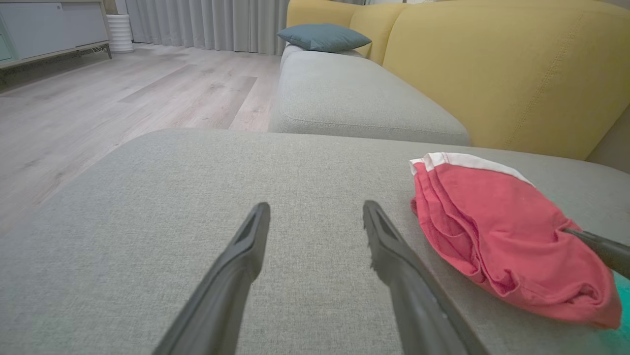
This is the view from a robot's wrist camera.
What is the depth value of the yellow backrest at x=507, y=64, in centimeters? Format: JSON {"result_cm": 60.4}
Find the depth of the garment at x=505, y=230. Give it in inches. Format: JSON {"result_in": 7.9}
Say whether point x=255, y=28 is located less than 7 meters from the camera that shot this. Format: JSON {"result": true}
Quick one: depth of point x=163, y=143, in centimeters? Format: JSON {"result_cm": 36.7}
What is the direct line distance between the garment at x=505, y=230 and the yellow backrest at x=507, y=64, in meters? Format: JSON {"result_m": 0.637}
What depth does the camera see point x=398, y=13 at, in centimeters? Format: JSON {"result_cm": 139.6}
